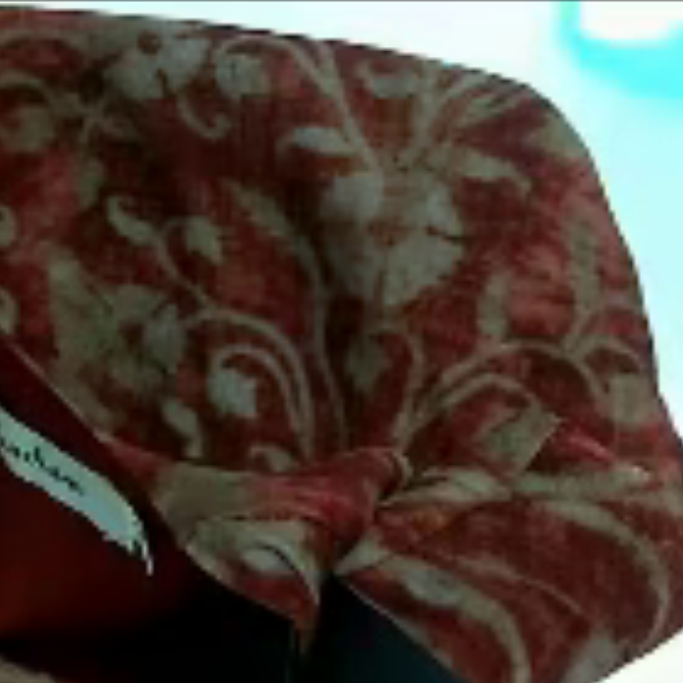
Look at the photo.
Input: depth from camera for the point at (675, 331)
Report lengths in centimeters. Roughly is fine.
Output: Roughly 40 centimeters.
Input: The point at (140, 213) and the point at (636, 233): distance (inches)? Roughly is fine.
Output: roughly 7 inches
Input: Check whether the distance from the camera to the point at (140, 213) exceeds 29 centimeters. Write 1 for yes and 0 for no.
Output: 1
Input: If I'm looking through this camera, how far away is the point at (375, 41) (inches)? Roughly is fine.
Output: Approximately 16 inches.
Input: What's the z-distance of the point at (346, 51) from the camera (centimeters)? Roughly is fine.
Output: I'd say 33 centimeters.
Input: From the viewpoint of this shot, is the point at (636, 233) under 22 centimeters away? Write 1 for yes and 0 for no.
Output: 0
